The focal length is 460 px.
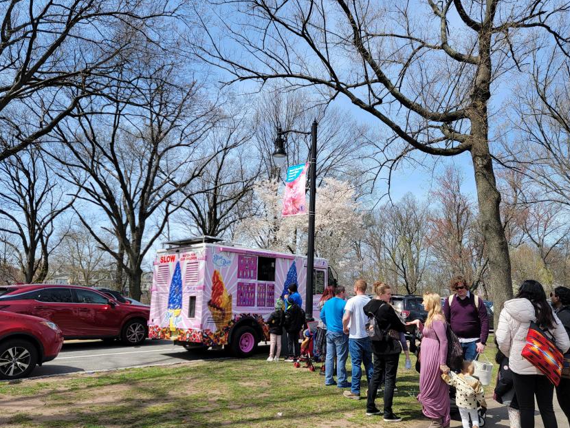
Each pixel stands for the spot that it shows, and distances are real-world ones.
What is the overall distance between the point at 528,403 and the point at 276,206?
27.6 metres

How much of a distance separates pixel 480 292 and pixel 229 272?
45.5 meters

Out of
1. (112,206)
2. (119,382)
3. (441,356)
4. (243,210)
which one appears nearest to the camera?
(441,356)

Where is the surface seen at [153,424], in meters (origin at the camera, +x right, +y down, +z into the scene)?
(-1.62, 2.59, 5.69)

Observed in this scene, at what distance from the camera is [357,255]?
3929 centimetres

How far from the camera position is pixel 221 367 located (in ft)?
32.3

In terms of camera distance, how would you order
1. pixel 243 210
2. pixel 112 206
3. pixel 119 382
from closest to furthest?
pixel 119 382, pixel 112 206, pixel 243 210

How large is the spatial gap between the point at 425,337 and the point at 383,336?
1.95 ft

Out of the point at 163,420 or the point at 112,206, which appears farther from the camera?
the point at 112,206

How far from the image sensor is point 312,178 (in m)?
11.7

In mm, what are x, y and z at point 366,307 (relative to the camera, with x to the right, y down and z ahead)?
(1146, 1325, 6450)

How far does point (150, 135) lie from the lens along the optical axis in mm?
23177

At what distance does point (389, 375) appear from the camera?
20.0 feet

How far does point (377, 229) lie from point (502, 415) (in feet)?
138

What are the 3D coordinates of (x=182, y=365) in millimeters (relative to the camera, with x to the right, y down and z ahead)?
(-2270, 3368, 10238)

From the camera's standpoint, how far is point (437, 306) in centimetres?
576

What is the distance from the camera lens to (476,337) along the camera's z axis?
665 centimetres

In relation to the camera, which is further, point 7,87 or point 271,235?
point 271,235

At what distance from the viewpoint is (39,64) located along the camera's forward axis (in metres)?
12.9

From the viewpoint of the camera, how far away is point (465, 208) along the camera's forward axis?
3452cm

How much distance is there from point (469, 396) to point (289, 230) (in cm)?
2629

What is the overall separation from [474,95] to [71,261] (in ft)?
211

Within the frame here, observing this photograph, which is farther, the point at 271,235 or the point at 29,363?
the point at 271,235
